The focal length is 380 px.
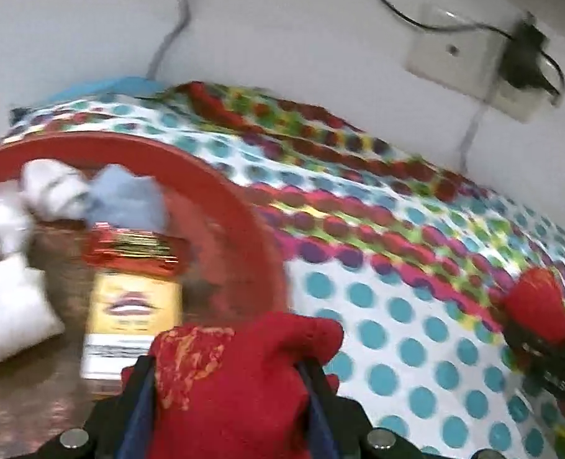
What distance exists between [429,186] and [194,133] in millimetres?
273

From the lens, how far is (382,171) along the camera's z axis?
0.433 m

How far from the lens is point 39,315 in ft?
0.580

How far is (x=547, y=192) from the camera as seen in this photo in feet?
1.457

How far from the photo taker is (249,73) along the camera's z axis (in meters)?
0.420

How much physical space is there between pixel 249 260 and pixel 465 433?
20.4 centimetres

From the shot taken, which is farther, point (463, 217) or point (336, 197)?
point (463, 217)

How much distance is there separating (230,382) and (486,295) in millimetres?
312

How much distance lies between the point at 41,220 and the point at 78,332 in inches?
4.62

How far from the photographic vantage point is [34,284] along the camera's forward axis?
18.0 centimetres

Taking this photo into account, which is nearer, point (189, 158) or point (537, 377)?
point (537, 377)

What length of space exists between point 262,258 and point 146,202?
0.091 m

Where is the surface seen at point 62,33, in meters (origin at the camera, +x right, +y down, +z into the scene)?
(-0.274, -0.267, 0.392)

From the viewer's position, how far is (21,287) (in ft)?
0.573

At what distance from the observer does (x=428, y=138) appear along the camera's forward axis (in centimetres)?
43.9

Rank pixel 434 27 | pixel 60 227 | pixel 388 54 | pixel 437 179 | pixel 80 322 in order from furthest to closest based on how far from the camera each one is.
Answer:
pixel 437 179, pixel 388 54, pixel 434 27, pixel 60 227, pixel 80 322

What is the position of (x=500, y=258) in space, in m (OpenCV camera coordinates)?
(0.242, 0.026, 0.371)

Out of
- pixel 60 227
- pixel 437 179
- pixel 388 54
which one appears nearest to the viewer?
pixel 60 227

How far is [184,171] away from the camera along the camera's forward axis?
31.0cm

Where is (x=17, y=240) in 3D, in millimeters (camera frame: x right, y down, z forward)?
(-184, 4, 221)

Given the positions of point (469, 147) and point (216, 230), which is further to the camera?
point (469, 147)

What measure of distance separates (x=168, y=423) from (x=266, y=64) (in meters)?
0.401

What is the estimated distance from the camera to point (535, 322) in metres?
0.270
